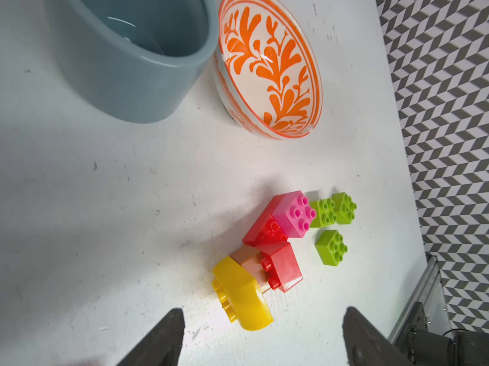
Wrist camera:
TCP lateral offset to the bowl at <266, 70>: 1.5 centimetres right.
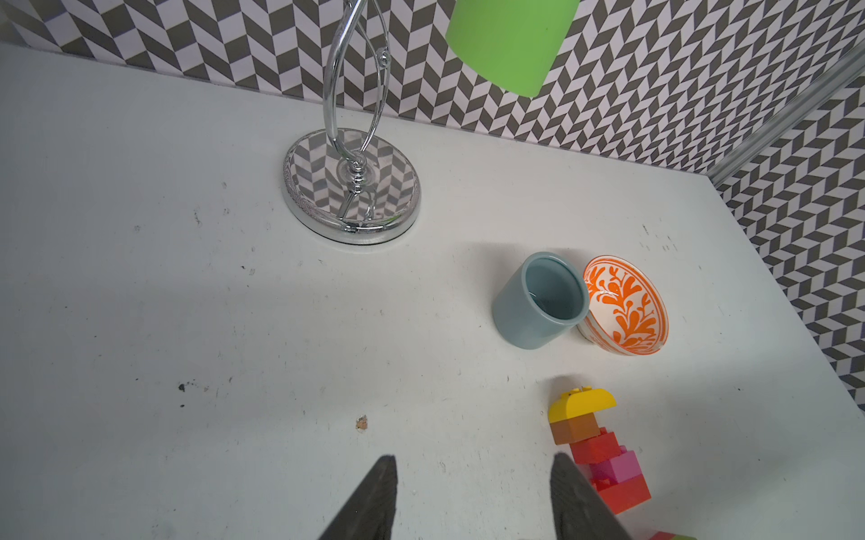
TCP lateral offset to the orange-patterned bowl at <626, 327>: 20.6 centimetres right.
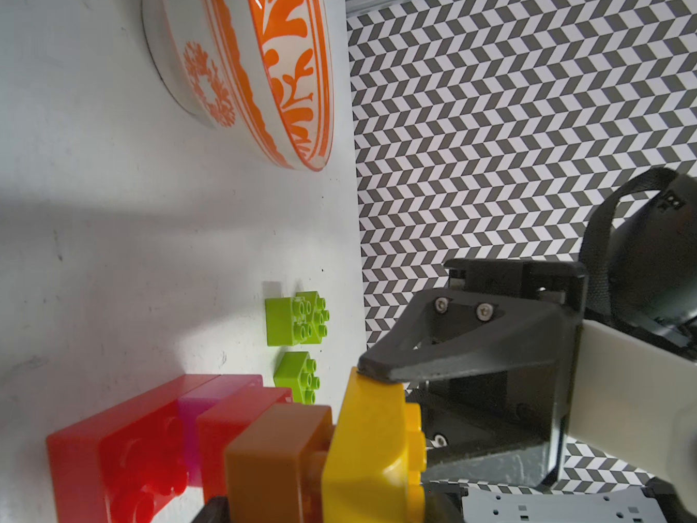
TCP lateral offset to the bowl at <235, 29>: 2.4 centimetres left.
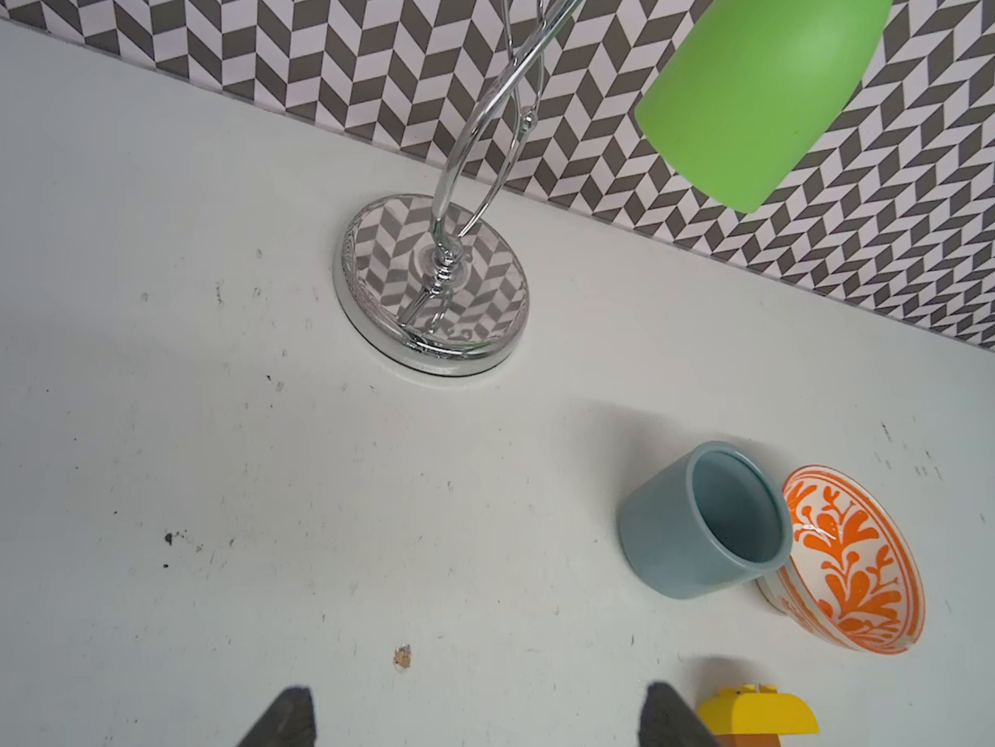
TCP lateral offset to the blue-grey cup at <681, 509>: 13.1 centimetres right.
